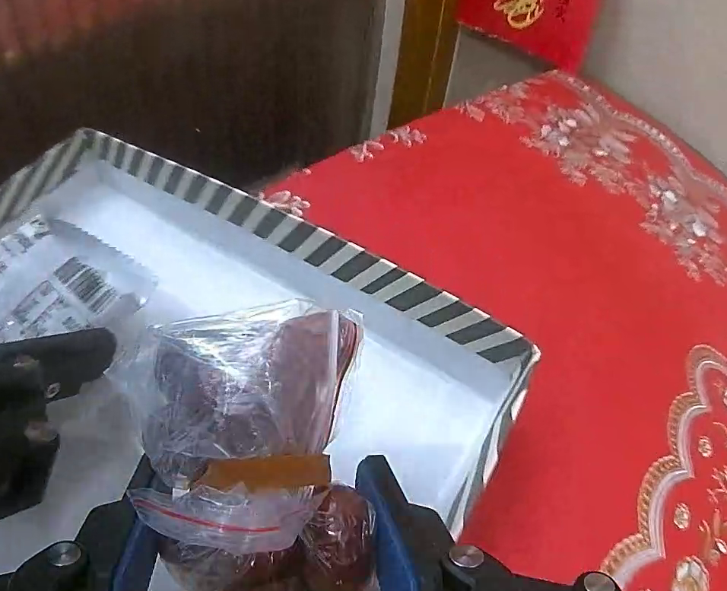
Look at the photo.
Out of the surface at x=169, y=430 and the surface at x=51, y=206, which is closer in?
the surface at x=169, y=430

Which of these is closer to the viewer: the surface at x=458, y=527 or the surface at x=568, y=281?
the surface at x=458, y=527

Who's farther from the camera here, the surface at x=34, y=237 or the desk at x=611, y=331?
the desk at x=611, y=331

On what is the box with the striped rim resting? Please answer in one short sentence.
The box with the striped rim is resting on a surface covered with a red, embroidered cloth.

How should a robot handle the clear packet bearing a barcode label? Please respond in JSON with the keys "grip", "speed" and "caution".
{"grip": "gentle pinch at the edge", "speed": "slow", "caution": "avoid tearing the thin plastic"}

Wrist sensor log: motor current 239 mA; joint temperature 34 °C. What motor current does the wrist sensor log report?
239 mA

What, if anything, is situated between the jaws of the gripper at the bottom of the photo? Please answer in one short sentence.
A clear plastic bag containing dark reddish-brown items is between the jaws of the gripper.

